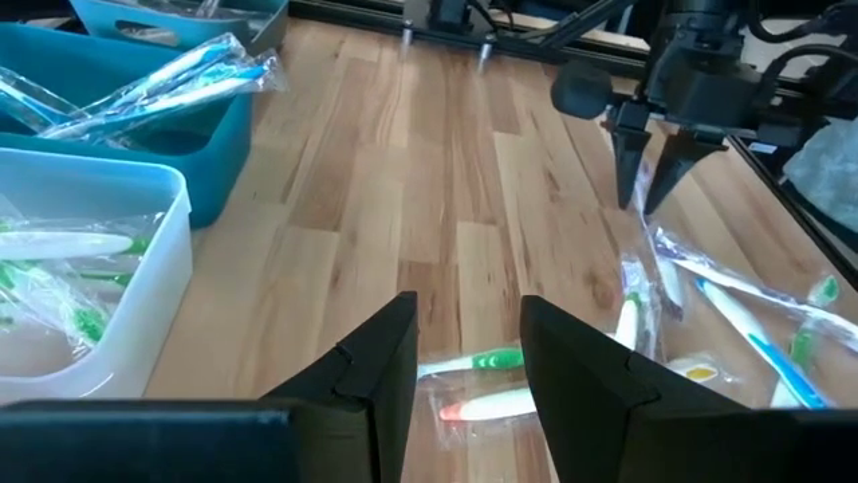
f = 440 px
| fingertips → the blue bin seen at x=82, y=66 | 0.379 m |
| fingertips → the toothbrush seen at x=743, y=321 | 0.296 m |
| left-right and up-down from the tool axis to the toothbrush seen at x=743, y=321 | right 0.214 m, down 0.102 m |
